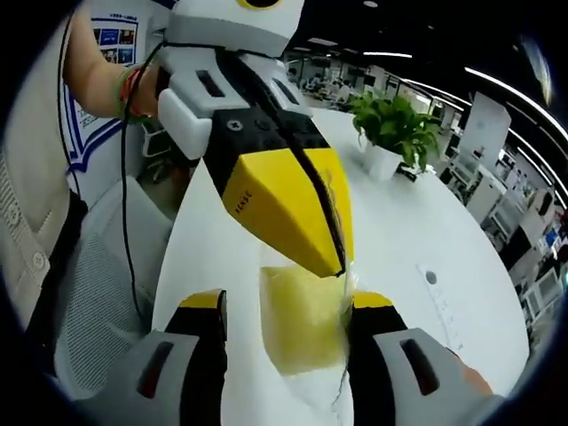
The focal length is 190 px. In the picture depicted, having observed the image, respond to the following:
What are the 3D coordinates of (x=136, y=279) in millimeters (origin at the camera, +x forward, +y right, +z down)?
(260, -289, 133)

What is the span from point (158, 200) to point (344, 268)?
1.839m

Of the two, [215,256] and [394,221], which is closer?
[215,256]

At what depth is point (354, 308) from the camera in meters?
0.082

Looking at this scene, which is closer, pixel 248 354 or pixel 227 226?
pixel 248 354

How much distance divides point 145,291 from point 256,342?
0.238 meters

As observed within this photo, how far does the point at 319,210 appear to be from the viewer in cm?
6.1

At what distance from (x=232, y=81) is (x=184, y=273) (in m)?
0.342

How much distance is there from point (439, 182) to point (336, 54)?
19.348ft

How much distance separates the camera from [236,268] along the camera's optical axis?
0.334 meters

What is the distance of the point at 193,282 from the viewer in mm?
297

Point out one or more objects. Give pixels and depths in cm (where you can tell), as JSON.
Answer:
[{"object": "white table", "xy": [417, 221], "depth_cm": 49.5}, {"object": "pale yellow silicone block", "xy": [302, 324]}, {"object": "potted plant", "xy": [395, 124], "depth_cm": 47.9}, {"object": "grey mesh chair", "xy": [98, 274]}]

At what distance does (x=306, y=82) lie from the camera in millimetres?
5070

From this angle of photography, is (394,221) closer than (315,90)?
Yes

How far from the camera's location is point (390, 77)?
155.67 inches

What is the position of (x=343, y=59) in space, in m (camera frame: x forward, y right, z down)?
(4.272, 1.837, -4.722)

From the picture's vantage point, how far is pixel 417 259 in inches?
15.06

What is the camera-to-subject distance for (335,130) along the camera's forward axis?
1.081 meters
